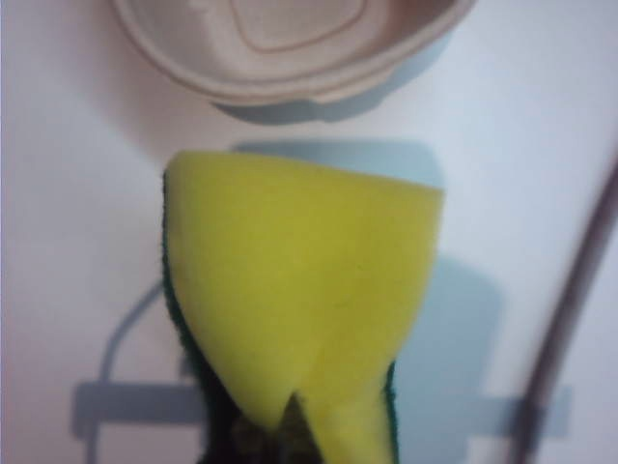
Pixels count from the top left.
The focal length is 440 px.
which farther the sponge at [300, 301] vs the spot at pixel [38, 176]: the spot at pixel [38, 176]
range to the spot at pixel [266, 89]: 5 inches
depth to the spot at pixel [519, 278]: 6 inches
